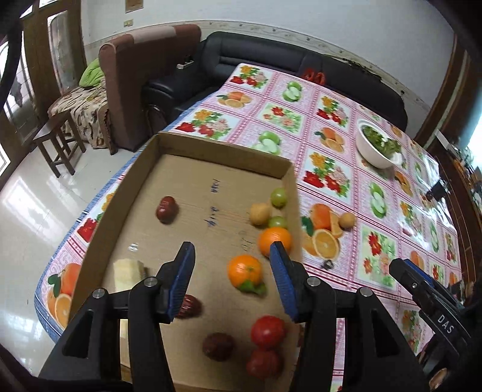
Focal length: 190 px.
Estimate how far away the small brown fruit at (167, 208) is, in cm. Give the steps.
Physical size: about 3.1 cm
Opposite edges: (160, 221), (174, 198)
Size in the image = sqrt((174 - 160)^2 + (221 - 198)^2) = 27 px
Distance = focal length * physical size / size in the image = 190 * 3.1 / 27 = 21.8 cm
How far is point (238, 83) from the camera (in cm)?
42.9
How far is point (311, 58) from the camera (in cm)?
100.5
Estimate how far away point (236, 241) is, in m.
0.21
